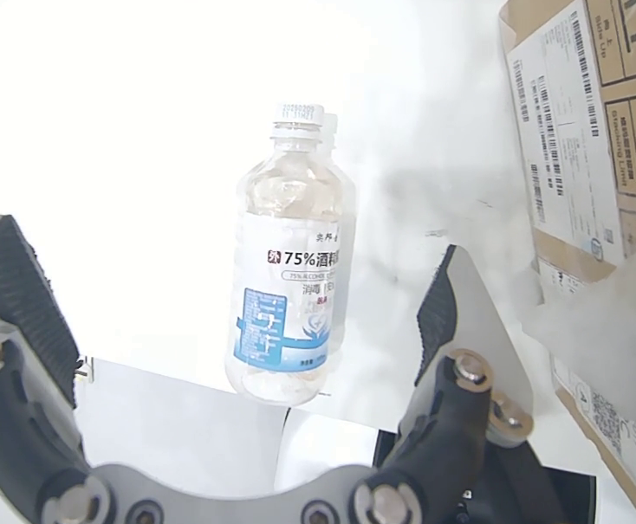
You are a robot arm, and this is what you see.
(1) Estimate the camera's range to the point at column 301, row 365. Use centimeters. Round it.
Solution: 25 cm
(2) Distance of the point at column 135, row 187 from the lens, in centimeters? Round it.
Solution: 30 cm
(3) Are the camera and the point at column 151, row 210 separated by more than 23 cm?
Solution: yes
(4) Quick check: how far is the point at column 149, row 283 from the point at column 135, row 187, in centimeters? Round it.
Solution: 8 cm
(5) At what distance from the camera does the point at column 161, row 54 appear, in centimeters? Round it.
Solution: 27 cm
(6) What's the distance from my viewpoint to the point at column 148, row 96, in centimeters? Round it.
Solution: 28 cm
